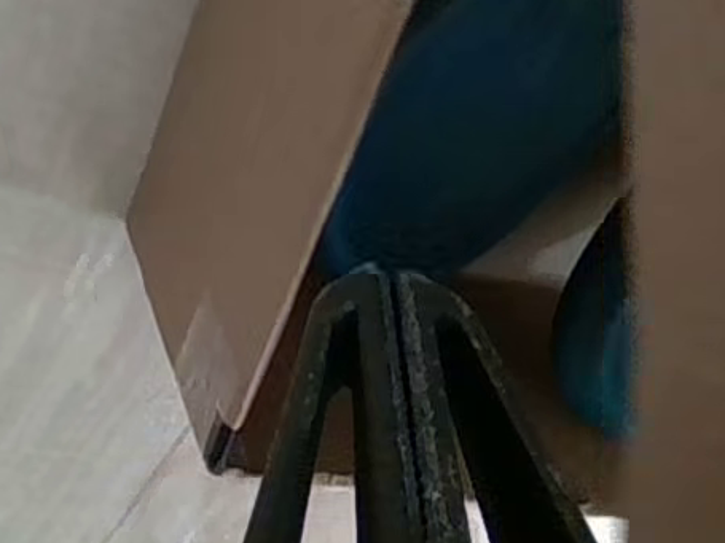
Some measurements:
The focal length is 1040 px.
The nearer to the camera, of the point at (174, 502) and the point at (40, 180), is the point at (40, 180).
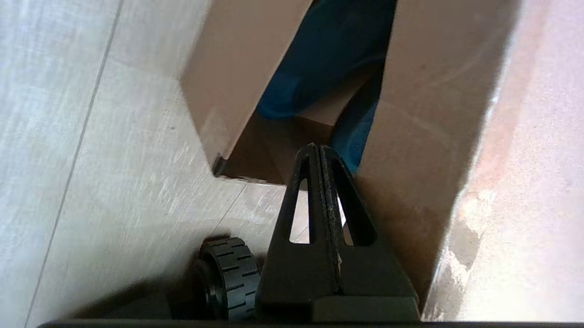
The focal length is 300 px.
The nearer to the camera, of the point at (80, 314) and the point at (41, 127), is the point at (41, 127).
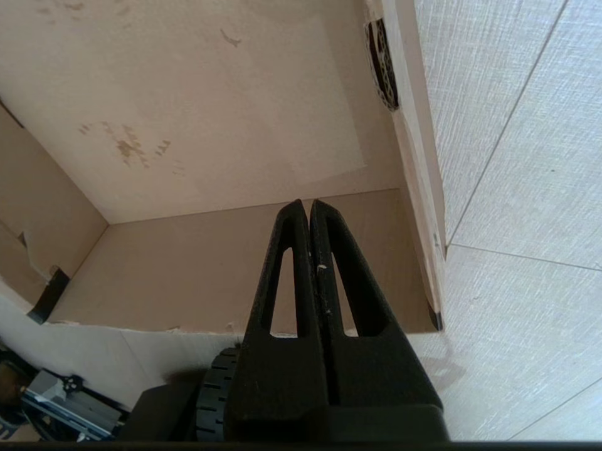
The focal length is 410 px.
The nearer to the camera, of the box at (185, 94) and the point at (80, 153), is the box at (185, 94).
